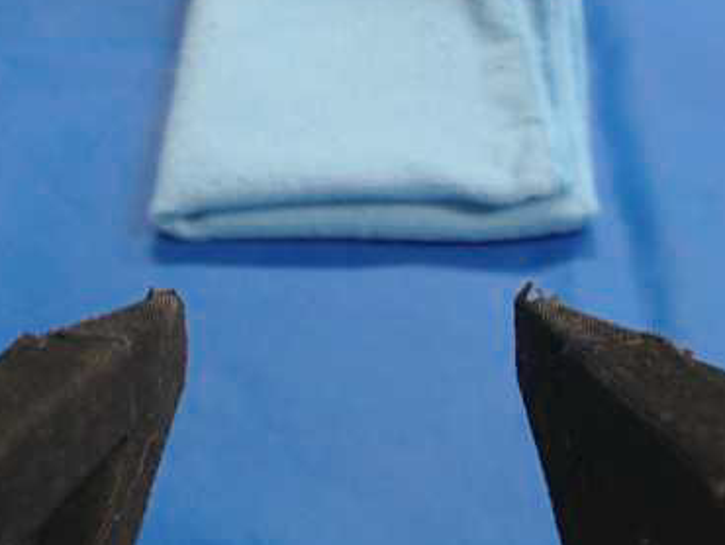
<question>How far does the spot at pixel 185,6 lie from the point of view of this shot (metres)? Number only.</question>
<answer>0.506</answer>
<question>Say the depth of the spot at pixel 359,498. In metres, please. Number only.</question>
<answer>0.346</answer>
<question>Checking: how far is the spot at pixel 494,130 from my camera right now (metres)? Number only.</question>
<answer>0.429</answer>
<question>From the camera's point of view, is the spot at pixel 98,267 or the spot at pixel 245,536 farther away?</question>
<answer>spot at pixel 98,267</answer>
